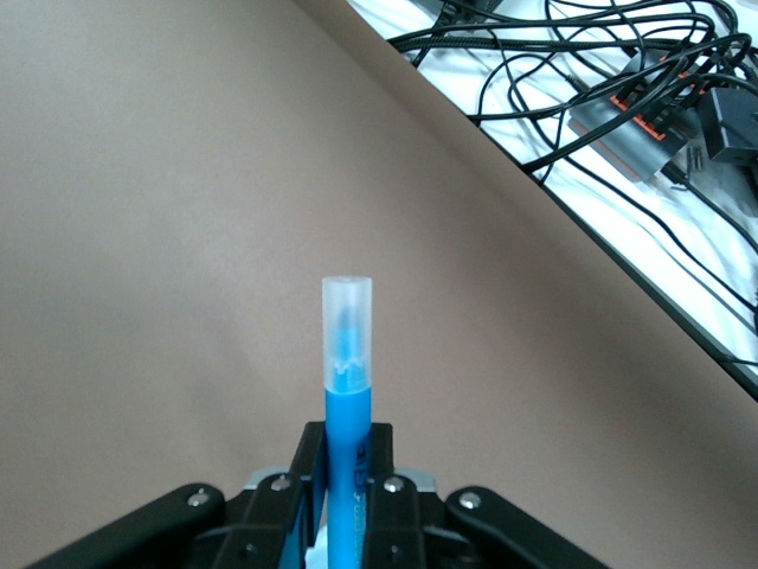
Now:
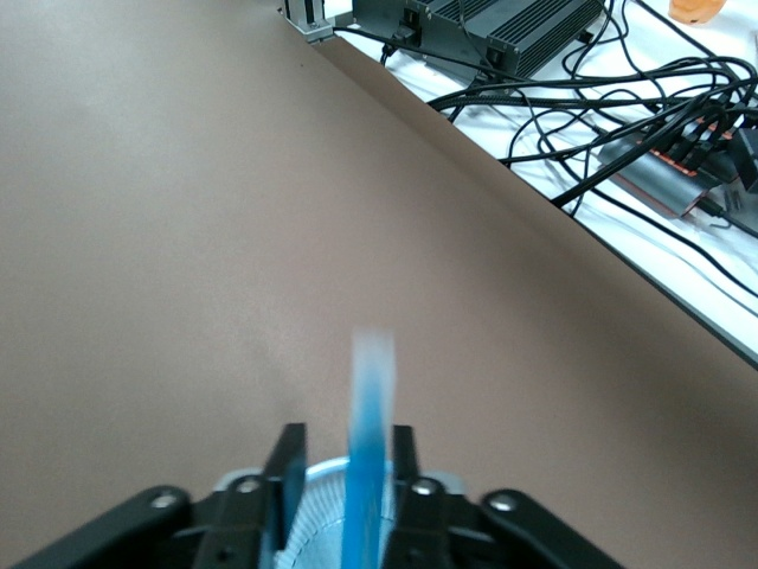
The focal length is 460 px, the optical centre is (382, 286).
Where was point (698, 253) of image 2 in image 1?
[657, 224]
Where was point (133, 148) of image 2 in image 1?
[48, 113]
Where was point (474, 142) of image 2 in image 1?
[442, 95]
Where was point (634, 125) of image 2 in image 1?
[613, 82]
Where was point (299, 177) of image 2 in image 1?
[254, 147]
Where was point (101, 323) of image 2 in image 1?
[64, 342]
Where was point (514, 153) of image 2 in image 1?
[484, 107]
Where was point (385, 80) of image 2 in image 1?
[339, 8]
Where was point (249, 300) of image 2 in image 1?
[221, 304]
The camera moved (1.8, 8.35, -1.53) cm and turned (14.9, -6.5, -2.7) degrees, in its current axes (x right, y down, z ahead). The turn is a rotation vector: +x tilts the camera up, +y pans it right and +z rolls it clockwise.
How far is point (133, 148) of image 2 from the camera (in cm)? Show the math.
Same point in image 1: (48, 113)
Lens distortion: small
With the camera's turn undone = (48, 113) rotated by (-14.9, 6.5, 2.7) degrees = (143, 235)
Disparity in y = 235 - 148 = 87 px
Pixels from centre = 235 - 286 = -51 px
Depth = (focal length * move down - pixels from centre * move ahead) / disparity = (460 * 8.35 - (-51) * (-1.53)) / 87 = (3841 - 78.03) / 87 = 3762.97 / 87 = 43.3 cm
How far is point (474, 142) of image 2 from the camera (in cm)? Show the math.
Same point in image 1: (442, 95)
Lens distortion: small
With the camera's turn undone = (442, 95) rotated by (-14.9, 6.5, 2.7) degrees = (496, 226)
Disparity in y = 226 - 142 = 84 px
Pixels from centre = 226 - 286 = -60 px
Depth = (focal length * move down - pixels from centre * move ahead) / disparity = (460 * 8.35 - (-60) * (-1.53)) / 84 = (3841 - 91.8) / 84 = 3749.2 / 84 = 44.6 cm
